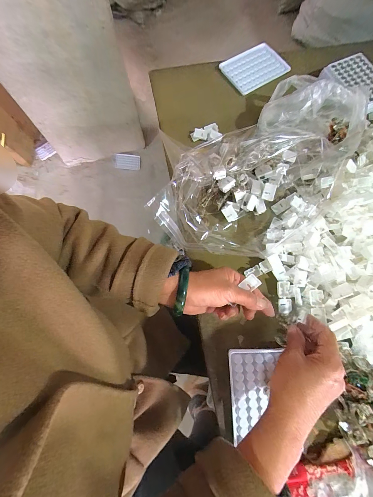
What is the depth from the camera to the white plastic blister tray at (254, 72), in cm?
48.6
